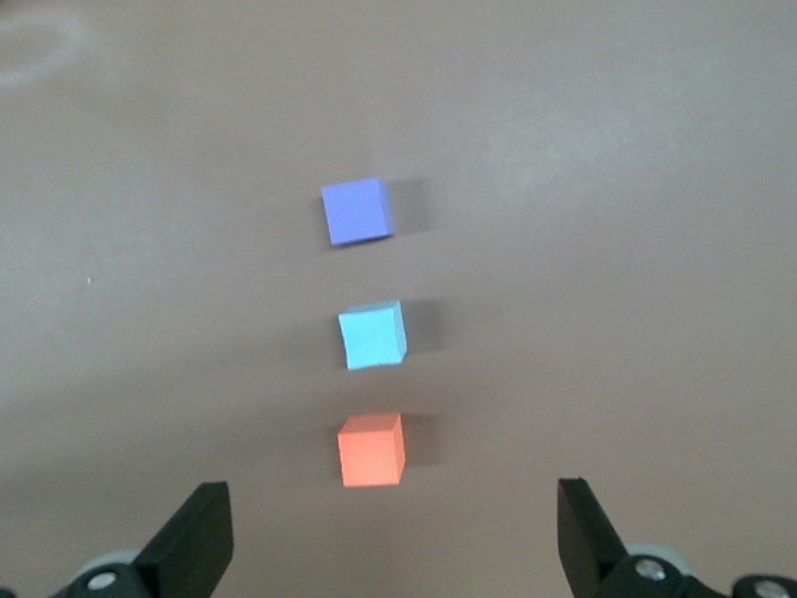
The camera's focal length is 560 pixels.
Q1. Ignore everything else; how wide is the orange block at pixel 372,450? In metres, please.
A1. About 0.069 m.

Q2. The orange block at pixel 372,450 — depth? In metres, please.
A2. It's 0.601 m away.

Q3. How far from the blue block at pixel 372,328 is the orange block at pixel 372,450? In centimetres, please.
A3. I'd say 13.4 cm.

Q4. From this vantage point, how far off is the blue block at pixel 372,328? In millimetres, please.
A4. 586 mm, roughly.

